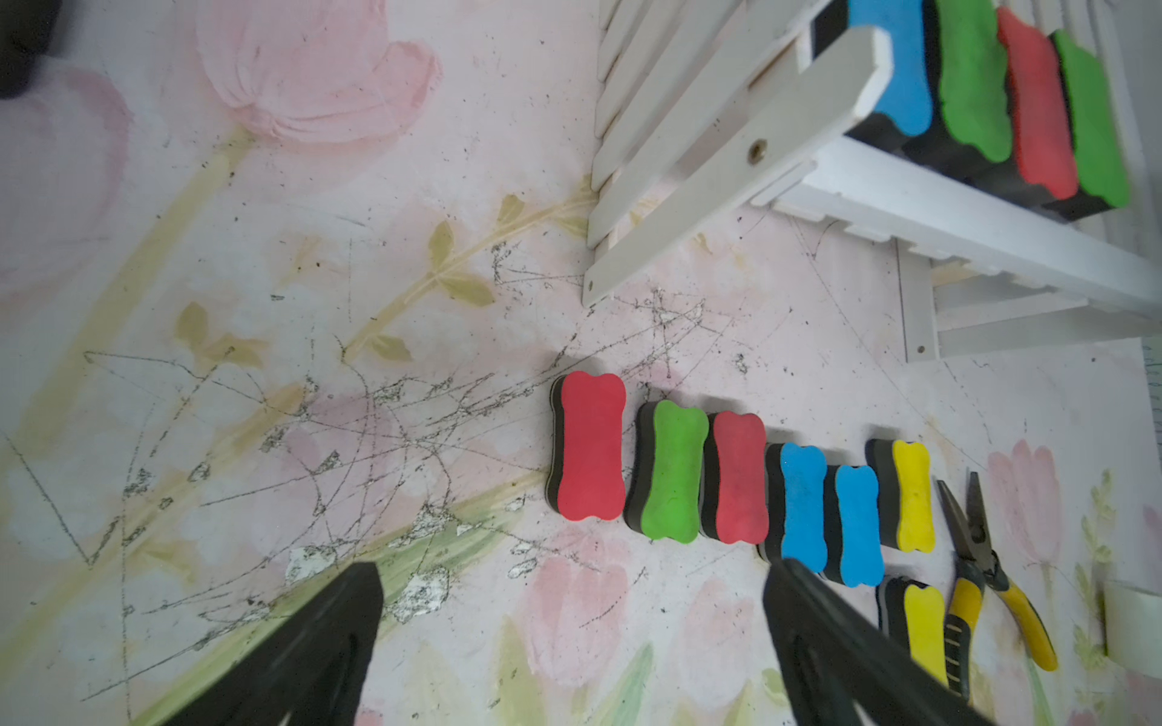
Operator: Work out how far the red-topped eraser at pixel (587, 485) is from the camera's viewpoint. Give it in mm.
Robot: 210 mm
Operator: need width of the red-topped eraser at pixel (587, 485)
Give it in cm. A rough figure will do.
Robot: 4 cm
